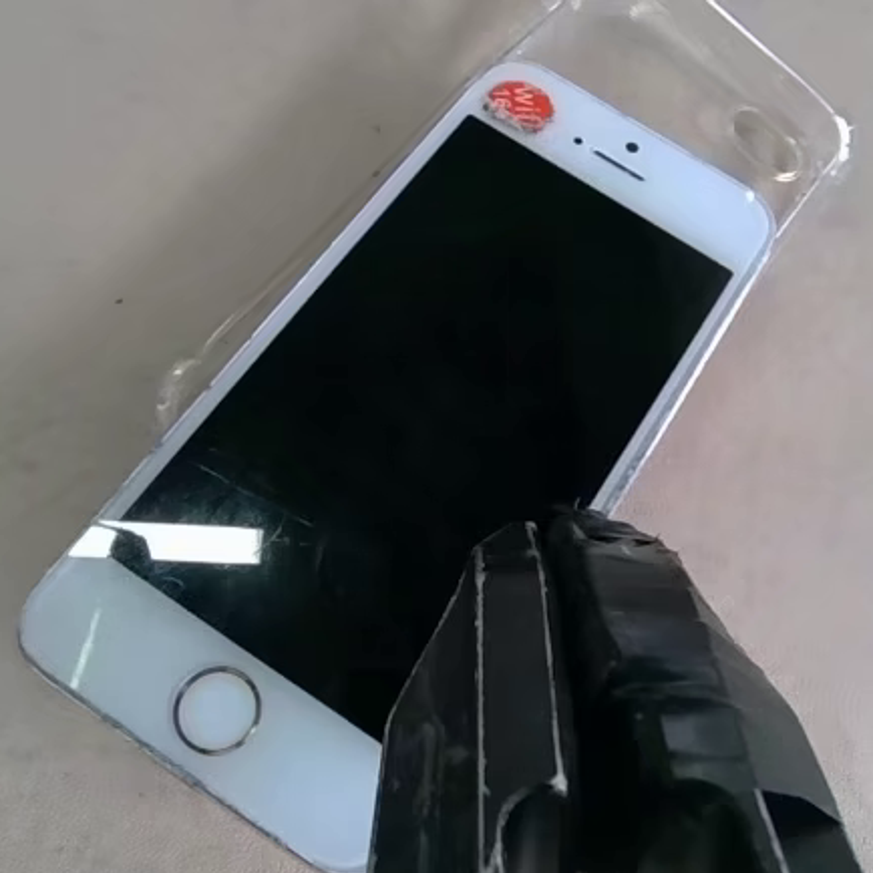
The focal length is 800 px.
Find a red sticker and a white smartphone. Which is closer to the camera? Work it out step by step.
Red sticker: pixel (513, 101), depth ≈ 13.6 cm
White smartphone: pixel (417, 423), depth ≈ 11.4 cm
Compare the depths: 11.4 < 13.6
Answer: white smartphone
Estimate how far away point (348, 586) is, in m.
0.106
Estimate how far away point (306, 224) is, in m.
0.133
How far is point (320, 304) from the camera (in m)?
0.118
